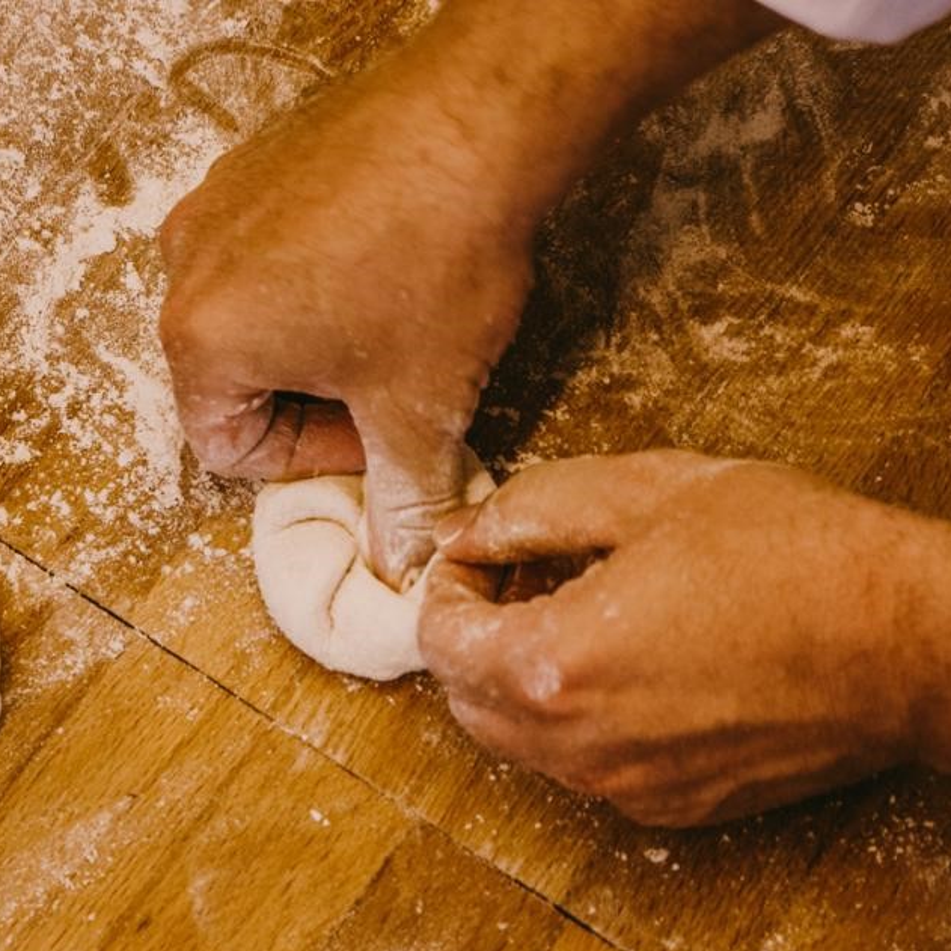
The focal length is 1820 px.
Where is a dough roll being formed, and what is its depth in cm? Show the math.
Pixel: (336, 576)
Edge pixels: (284, 484), (395, 678)
Apparent span = sqrt((395 - 284)^2 + (678 - 484)^2) = 224 px
Actual span: about 7.0 cm
Distance = focal length * actual span / apparent span = 1820 * 7.0 / 224 = 56.9 cm
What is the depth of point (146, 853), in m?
0.56
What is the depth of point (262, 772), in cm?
57.4
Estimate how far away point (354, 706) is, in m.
0.58
